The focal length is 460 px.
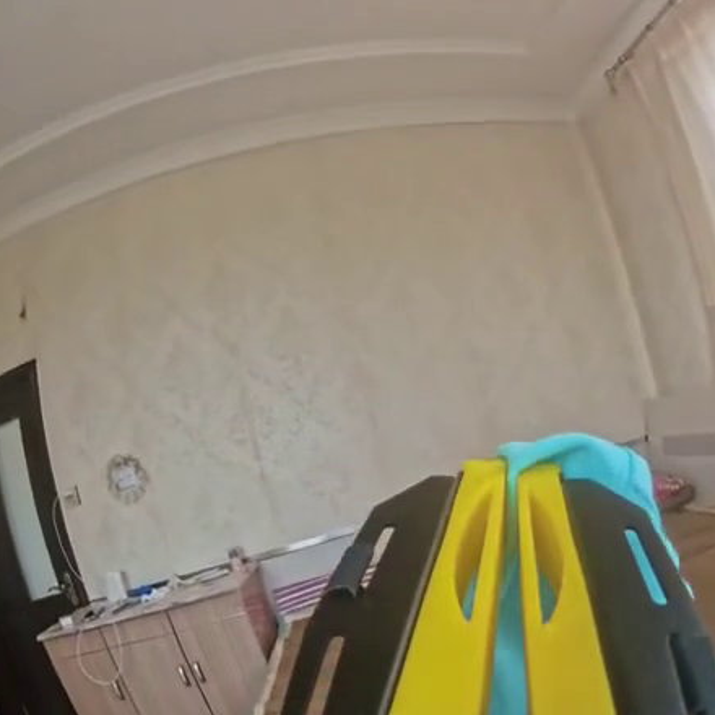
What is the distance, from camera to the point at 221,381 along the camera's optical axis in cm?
258.0

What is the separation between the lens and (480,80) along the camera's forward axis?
8.808 feet

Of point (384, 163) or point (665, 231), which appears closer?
point (665, 231)

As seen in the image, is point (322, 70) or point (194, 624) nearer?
point (194, 624)

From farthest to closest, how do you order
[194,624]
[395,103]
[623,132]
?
[395,103]
[623,132]
[194,624]

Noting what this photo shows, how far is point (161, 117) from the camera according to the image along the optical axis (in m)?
2.569

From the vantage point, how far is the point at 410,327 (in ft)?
8.644

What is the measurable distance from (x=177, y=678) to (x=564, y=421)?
255.3cm

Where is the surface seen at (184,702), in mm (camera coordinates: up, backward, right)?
(-1563, -1820, -990)

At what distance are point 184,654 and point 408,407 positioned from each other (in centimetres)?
173.5

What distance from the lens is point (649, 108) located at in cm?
214.9

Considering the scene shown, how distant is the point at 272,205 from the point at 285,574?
208.5 cm

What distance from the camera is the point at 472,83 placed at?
106.89 inches

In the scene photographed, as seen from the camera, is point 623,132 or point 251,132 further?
point 251,132

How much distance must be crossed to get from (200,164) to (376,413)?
75.12 inches

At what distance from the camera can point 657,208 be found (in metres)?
2.256

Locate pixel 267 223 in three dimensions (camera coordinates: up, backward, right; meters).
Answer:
(0.784, -2.739, -0.552)

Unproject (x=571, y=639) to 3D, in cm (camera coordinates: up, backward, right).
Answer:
(-4.6, -5.9, 3.3)

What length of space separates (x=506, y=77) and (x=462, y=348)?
1.822 meters

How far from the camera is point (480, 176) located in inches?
110.34

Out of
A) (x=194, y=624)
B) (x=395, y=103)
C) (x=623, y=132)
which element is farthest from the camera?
(x=395, y=103)

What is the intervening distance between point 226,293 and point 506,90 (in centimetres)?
217.8

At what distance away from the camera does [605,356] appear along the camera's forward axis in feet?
8.620
